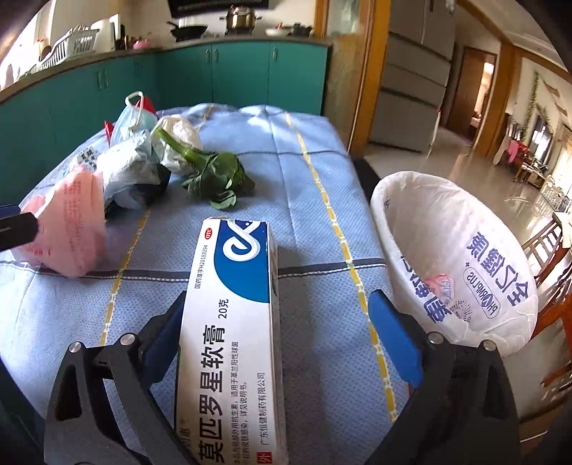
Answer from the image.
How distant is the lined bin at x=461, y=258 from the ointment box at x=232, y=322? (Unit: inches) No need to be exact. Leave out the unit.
15
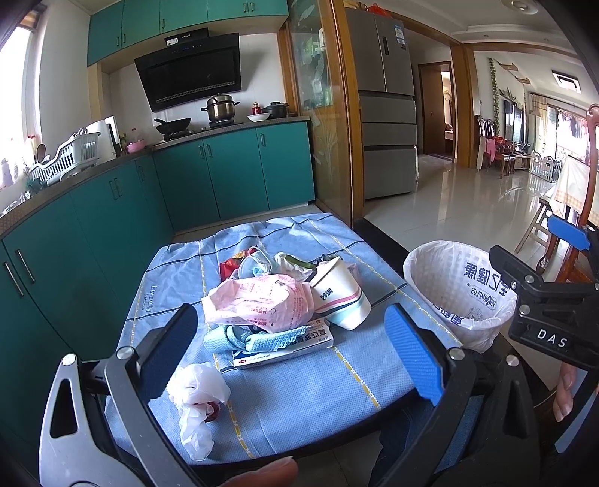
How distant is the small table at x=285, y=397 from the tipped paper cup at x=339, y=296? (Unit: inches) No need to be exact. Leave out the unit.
6
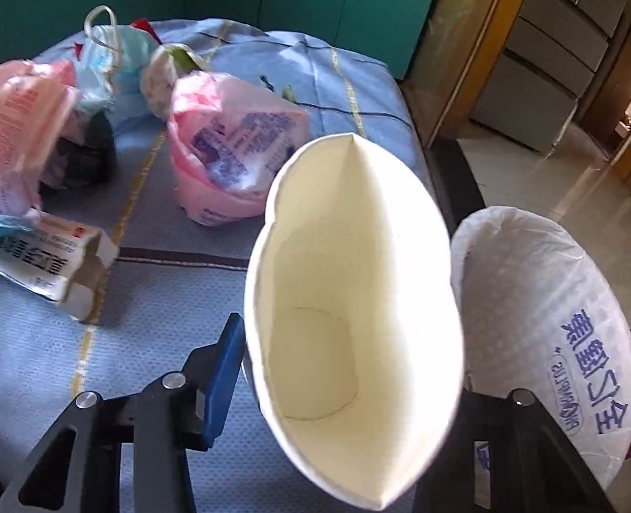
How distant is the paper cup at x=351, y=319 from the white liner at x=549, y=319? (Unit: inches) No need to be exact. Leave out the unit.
13
